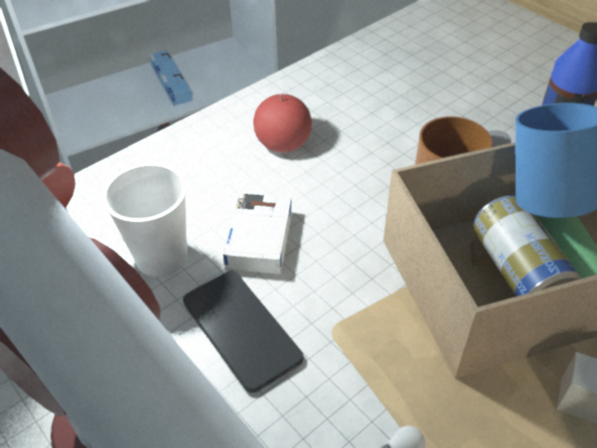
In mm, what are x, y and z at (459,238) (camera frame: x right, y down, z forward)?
(199, 18, 816)

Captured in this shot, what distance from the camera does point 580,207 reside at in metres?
0.681

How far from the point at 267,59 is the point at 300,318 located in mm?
1060

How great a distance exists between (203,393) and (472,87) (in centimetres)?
80.4

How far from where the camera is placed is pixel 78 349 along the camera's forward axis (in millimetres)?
357

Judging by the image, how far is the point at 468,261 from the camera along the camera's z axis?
791 millimetres

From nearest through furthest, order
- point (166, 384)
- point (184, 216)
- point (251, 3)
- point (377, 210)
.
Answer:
point (166, 384) → point (184, 216) → point (377, 210) → point (251, 3)

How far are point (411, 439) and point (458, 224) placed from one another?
0.311 metres

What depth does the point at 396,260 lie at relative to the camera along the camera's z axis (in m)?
0.785

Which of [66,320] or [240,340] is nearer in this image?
[66,320]

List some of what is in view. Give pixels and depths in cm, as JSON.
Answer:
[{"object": "box", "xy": [257, 233], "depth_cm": 79.4}, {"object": "phone", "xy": [242, 331], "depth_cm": 72.4}]

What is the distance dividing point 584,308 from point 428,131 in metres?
0.305

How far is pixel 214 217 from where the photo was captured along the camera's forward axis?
0.852m

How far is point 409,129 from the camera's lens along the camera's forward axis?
966 millimetres

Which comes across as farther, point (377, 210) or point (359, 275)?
point (377, 210)

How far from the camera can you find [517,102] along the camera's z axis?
3.299ft

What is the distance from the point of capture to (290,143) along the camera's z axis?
895mm

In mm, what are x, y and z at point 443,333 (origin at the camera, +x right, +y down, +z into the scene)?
(152, 115, 691)
